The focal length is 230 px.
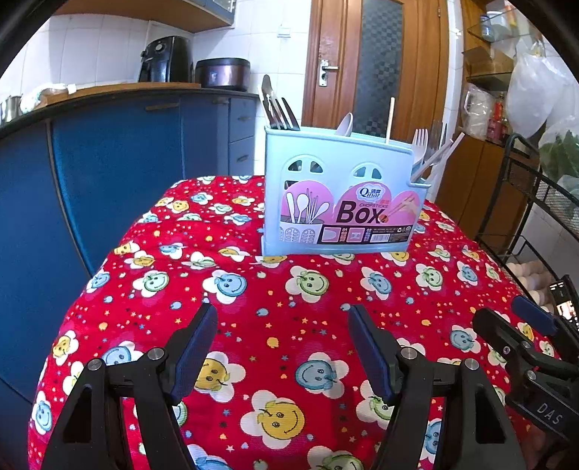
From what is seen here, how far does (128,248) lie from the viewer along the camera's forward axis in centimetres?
24.6

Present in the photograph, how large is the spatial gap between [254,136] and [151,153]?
36.07 inches

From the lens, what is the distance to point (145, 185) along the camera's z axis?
56.8 cm

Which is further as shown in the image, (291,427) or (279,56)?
(279,56)

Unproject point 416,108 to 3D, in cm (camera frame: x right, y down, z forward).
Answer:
(77.3, -78.0, 110.2)

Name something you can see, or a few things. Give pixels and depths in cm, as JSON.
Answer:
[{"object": "light blue utensil box", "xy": [338, 192], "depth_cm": 21.4}, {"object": "red smiley-face tablecloth", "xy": [308, 308], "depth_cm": 19.0}]

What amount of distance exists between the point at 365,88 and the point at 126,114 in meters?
1.250

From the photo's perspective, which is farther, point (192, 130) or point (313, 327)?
point (192, 130)

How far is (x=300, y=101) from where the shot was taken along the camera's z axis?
1.243m

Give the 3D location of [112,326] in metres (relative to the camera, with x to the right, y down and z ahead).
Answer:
(-0.152, 0.076, 0.143)

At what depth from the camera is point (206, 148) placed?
2.827 ft

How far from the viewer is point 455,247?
30.6cm

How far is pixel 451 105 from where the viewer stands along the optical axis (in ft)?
3.320

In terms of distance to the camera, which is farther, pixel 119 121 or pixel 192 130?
pixel 192 130

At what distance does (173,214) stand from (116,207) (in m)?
0.292

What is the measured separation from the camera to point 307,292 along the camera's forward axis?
0.658ft

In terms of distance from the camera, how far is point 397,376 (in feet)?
0.205

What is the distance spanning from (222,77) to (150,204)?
812 mm
